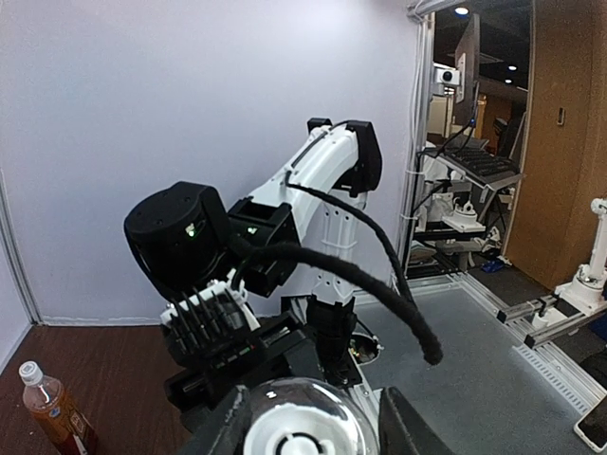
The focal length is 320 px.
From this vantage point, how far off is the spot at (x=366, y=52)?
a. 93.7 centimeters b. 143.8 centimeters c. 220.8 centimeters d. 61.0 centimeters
d
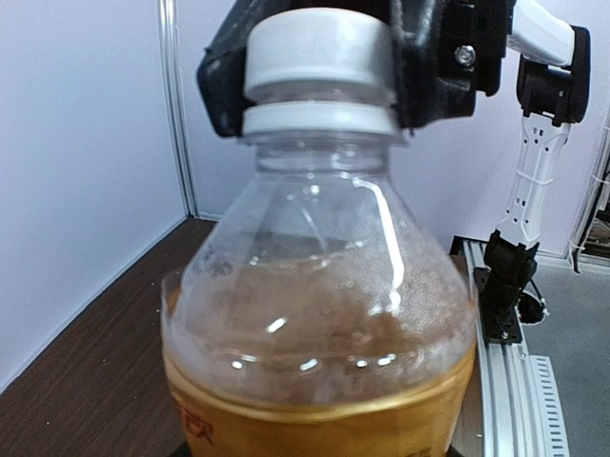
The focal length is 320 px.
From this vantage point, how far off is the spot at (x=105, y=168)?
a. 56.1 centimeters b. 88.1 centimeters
a
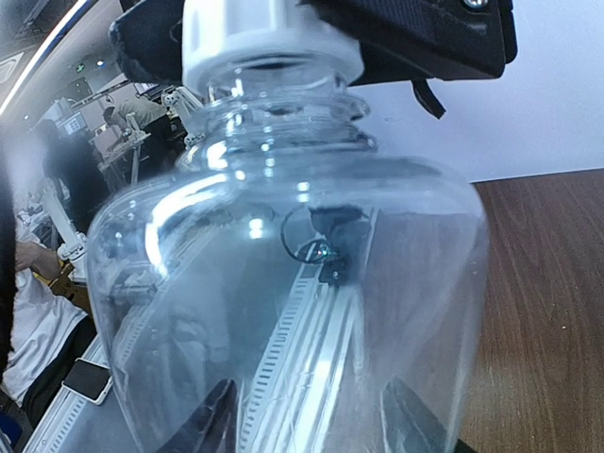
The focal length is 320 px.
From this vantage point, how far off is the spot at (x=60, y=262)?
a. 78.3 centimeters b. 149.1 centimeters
a
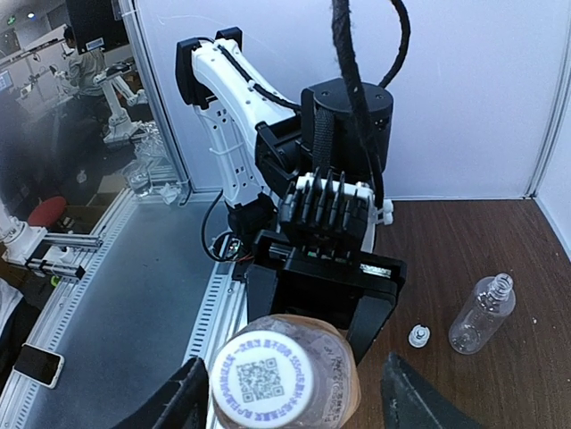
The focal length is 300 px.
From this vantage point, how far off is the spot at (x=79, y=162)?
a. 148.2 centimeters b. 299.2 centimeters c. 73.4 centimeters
b
